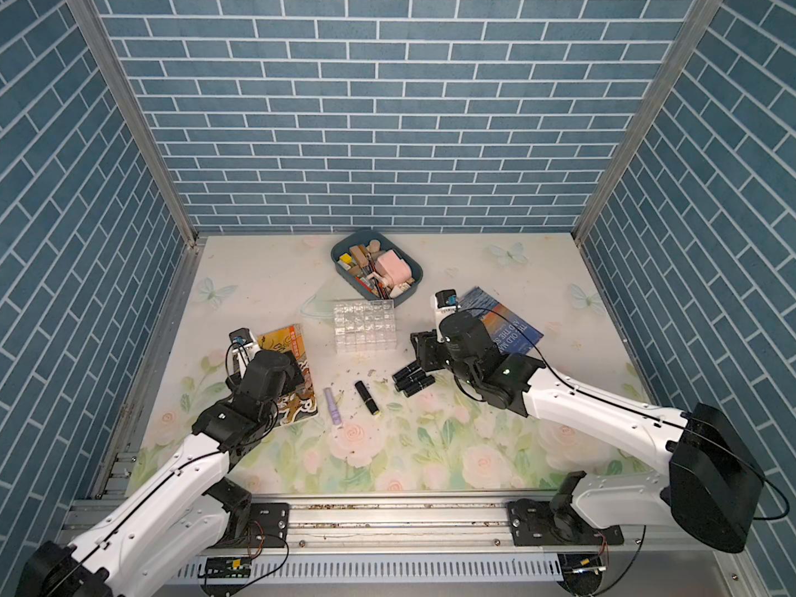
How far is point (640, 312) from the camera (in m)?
1.012
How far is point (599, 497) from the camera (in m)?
0.597
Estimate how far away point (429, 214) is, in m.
1.217
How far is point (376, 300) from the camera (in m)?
1.070
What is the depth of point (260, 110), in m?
0.966
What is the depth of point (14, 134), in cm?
64.3
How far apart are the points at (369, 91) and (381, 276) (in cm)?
44.7
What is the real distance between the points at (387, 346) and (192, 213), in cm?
70.3
